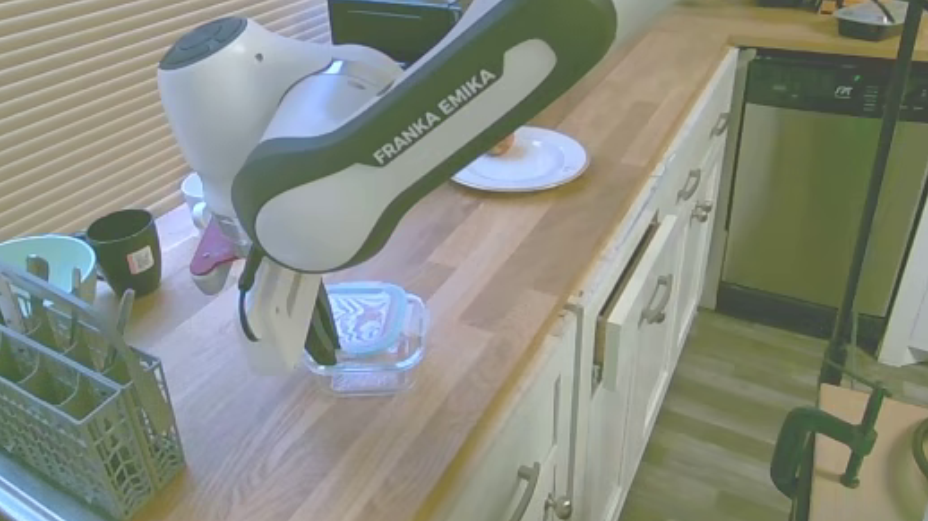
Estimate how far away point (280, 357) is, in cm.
55.3
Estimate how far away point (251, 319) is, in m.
0.53
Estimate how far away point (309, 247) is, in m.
0.43
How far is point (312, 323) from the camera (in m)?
0.65
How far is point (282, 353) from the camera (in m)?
0.55
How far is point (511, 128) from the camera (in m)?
0.40
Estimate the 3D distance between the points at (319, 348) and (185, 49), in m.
0.33
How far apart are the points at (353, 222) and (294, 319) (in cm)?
18.6
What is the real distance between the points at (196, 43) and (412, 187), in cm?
19.8
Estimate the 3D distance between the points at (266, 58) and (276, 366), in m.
0.24
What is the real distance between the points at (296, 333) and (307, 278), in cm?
5.5
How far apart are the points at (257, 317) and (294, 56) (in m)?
0.20
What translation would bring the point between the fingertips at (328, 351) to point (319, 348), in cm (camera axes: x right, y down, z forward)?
-0.6, -0.9, -2.2
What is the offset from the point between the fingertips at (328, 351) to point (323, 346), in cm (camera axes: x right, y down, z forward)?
-0.2, -1.1, -2.5
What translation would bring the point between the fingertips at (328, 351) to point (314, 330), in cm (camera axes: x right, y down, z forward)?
-0.7, -3.2, -4.7
